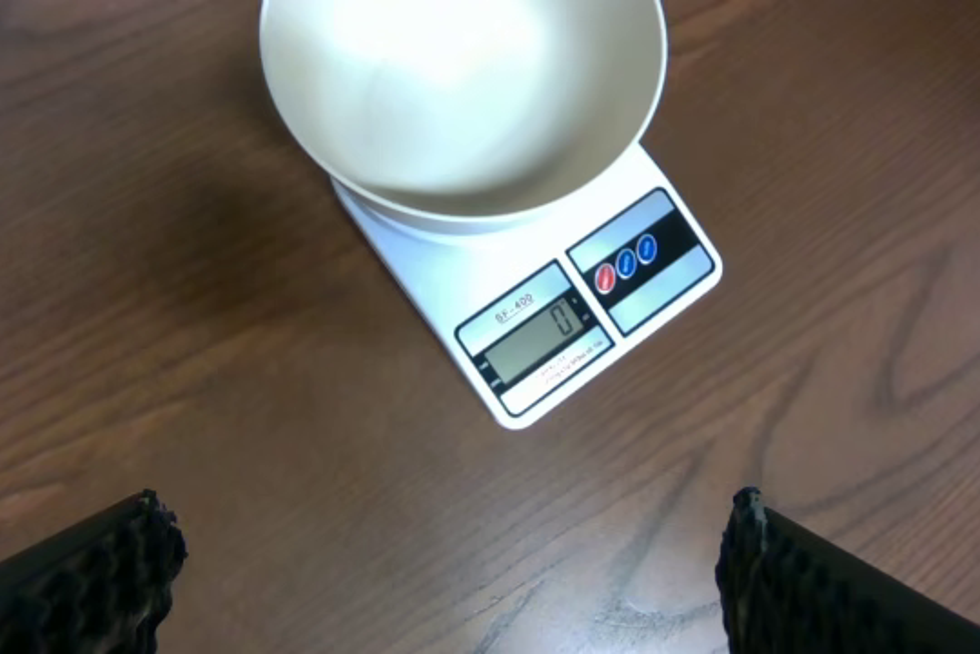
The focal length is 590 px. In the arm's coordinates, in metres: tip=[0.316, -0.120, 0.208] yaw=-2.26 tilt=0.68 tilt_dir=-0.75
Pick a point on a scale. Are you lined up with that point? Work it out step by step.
Scale: at (541, 297)
Going straight down, the gripper lands at: (430, 485)
Error right in the picture ≈ 0.055 m
Error up in the picture ≈ 0.096 m
Picture right, in the arm's axes = (cos(yaw), sin(yaw)) = (cos(-2.26), sin(-2.26)) = (-0.636, -0.772)
Picture up, in the arm's axes = (-sin(yaw), cos(yaw)) = (0.772, -0.636)
Move = error right * picture right + error up * picture up = 0.055 * (-0.636, -0.772) + 0.096 * (0.772, -0.636) = (0.039, -0.104) m
New position = tip + move = (0.316, -0.120) + (0.039, -0.104) = (0.355, -0.224) m
Length of the move = sqrt(0.039^2 + (-0.104)^2) = 0.111 m
Lined up (within 0.02 m)? 0.111 >= 0.02, so no
